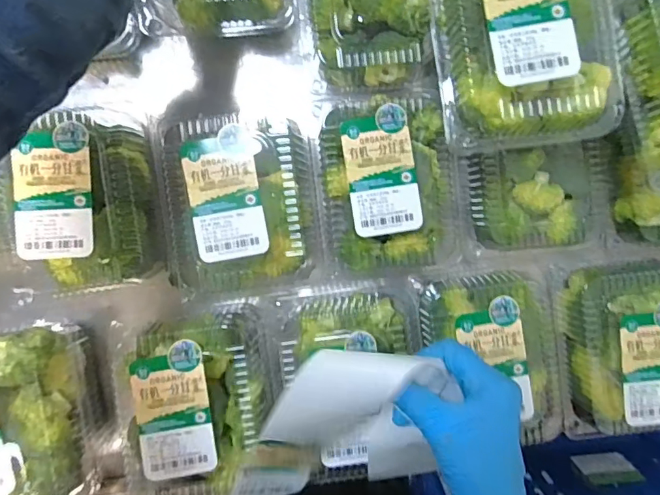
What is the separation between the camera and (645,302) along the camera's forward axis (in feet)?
1.38

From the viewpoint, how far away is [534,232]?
1.418 ft

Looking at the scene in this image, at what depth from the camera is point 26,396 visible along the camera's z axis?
1.516ft

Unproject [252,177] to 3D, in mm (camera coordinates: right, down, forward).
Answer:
(-63, -61, 416)

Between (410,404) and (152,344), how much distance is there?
268 mm

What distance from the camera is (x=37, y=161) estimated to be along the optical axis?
42.6 cm

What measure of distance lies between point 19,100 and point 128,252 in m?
0.18

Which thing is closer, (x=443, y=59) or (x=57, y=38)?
(x=57, y=38)

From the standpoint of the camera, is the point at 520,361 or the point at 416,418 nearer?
the point at 416,418

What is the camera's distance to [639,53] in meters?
0.34

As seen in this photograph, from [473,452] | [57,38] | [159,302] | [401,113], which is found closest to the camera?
[57,38]

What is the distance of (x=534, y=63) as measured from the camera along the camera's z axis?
318mm

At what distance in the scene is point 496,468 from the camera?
322mm

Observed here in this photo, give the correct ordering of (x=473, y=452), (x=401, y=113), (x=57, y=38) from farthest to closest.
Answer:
(x=401, y=113), (x=473, y=452), (x=57, y=38)

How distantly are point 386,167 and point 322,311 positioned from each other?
0.15m

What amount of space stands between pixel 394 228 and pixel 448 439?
0.581 feet

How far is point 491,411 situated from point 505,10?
281 millimetres

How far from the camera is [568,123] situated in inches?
13.63

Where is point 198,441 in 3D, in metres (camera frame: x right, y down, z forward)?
(-0.109, 0.164, 0.433)

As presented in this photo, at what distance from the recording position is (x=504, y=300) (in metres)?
0.42

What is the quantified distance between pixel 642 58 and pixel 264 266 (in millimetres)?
374

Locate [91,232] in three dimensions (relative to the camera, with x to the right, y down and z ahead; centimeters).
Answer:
(-19.6, -1.4, 42.7)

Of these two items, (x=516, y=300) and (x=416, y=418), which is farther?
(x=516, y=300)
